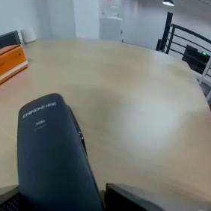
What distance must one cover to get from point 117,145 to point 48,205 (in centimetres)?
10.5

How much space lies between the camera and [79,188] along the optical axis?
7.1 centimetres

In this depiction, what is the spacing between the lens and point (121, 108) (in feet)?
0.637

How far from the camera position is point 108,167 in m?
0.117

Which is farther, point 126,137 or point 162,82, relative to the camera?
point 162,82

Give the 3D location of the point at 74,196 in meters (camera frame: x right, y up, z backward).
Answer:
(-0.020, -0.069, -0.066)

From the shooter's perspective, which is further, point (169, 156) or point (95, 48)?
point (95, 48)

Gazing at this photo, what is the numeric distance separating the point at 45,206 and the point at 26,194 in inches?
0.81

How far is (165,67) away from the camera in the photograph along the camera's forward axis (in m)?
0.398

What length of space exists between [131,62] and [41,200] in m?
0.388

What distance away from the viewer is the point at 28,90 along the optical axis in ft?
0.654

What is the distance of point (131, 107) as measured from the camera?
202 mm

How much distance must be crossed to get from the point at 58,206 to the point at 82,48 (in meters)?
0.470

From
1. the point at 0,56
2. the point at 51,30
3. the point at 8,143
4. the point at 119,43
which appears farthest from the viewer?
the point at 51,30

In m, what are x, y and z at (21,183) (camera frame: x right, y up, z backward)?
(-0.069, -0.066, -0.062)

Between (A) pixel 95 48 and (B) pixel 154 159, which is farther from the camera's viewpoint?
(A) pixel 95 48

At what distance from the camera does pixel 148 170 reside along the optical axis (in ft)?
0.406

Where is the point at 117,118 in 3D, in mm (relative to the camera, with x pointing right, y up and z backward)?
(18, -19, -176)

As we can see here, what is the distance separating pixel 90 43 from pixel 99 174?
0.521m

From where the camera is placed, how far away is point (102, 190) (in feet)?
0.317

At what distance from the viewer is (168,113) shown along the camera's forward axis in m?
0.212

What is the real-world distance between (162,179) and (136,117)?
9.6cm

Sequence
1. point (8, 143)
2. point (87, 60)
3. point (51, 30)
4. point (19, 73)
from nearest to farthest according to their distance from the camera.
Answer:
point (8, 143)
point (19, 73)
point (87, 60)
point (51, 30)
